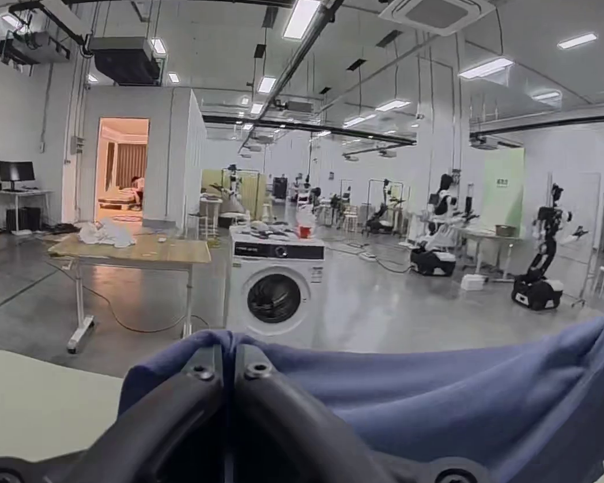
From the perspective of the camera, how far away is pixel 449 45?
661.5cm

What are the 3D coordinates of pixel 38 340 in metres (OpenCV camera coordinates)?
(-1.771, 0.762, 1.698)

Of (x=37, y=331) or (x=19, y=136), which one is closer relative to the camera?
(x=37, y=331)

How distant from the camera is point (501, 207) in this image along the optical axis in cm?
507.5

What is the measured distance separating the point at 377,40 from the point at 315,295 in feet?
26.789

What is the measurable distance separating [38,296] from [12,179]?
3190 millimetres

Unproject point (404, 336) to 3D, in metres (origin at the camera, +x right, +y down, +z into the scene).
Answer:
(0.952, 0.866, 2.866)

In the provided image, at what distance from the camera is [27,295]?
227.5 cm

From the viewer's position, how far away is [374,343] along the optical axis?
271.8cm

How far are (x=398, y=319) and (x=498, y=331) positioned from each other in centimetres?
110.4

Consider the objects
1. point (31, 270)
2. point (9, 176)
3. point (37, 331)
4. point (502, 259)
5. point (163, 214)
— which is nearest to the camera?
point (37, 331)

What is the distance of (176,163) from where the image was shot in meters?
6.302

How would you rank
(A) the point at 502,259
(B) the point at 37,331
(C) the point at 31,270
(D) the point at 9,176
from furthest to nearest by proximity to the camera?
1. (A) the point at 502,259
2. (D) the point at 9,176
3. (C) the point at 31,270
4. (B) the point at 37,331

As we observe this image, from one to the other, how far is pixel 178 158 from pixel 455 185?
243.97 inches

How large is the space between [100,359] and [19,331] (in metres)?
0.746

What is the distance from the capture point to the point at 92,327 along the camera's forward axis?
82.92 inches

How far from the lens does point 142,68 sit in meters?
4.952

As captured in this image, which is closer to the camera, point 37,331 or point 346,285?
point 37,331

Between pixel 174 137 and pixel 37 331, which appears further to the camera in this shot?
pixel 174 137

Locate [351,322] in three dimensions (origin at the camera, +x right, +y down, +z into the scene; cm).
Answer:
(49.7, 77.9, 312.0)

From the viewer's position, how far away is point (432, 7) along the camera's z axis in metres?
2.890

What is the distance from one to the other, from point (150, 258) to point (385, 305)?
2.700 m

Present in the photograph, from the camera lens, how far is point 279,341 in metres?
2.149
